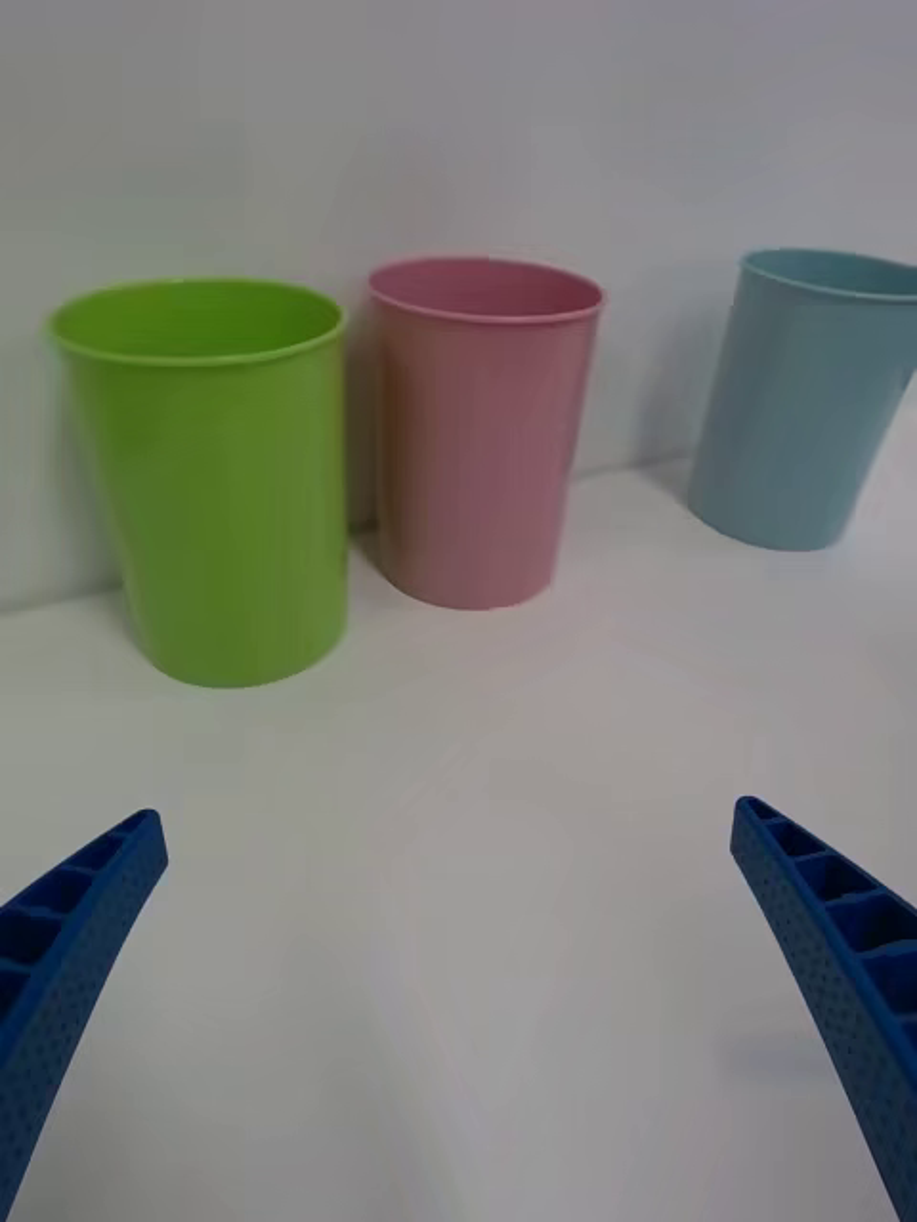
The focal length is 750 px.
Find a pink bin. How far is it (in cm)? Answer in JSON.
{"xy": [484, 430], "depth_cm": 49.6}
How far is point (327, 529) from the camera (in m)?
0.482
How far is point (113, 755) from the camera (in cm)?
45.2
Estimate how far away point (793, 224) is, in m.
0.704
